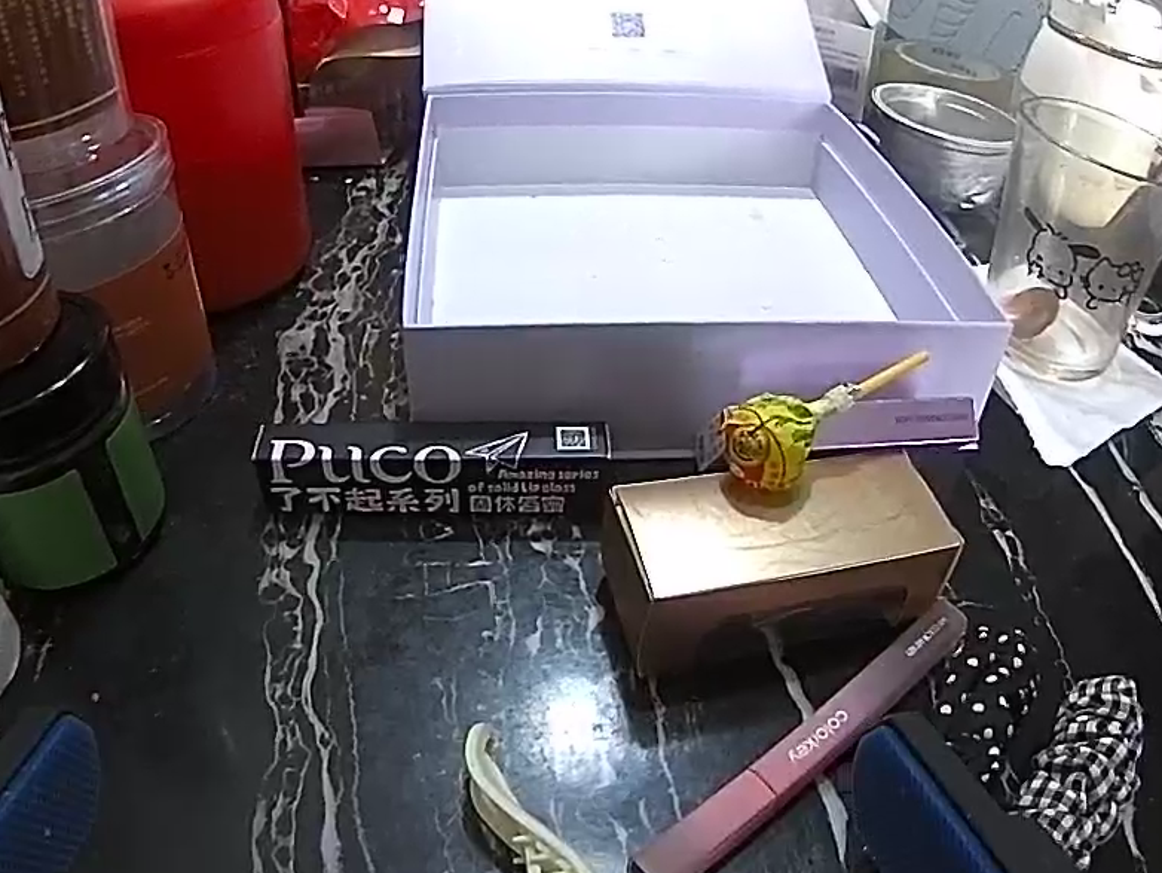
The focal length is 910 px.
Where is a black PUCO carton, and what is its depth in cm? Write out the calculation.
Position in the image: (391, 464)
Endpoints: (257, 468), (606, 471)
Size in the image = √((606 − 257)² + (471 − 468)²) = 349 px
True size ≈ 11.5 cm
Distance from the camera = focal length × true size / size in the image = 910 × 11.5 / 349 = 30.0 cm
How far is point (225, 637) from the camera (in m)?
0.273
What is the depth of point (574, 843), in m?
0.219
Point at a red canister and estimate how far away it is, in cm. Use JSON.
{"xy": [201, 34], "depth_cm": 32.3}
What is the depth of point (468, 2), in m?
0.462
